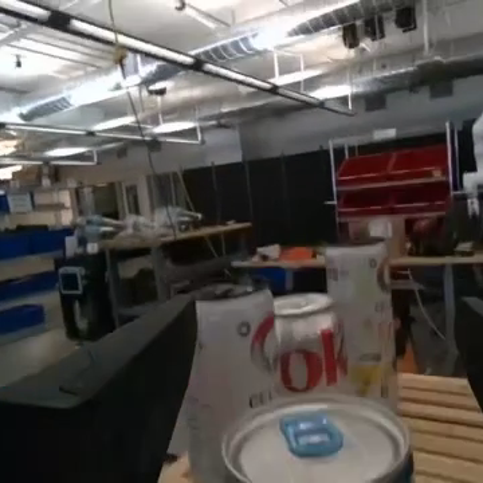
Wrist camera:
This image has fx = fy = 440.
<question>If the silver cola can at (231,384) were pushed directly away from the white-and-red can at (358,281), would it move to the right or left in the image?
1) right 2) left</question>
<answer>2</answer>
<question>Splitting the image down the middle, would the right piece hold less or more of the white-and-red can at (358,281) than the left piece?
1) more 2) less</question>
<answer>1</answer>
<question>With focus locked on the silver cola can at (231,384), does the white-and-red can at (358,281) sit behind the focus or in front of the focus?
1) in front of the focus 2) behind the focus</question>
<answer>2</answer>
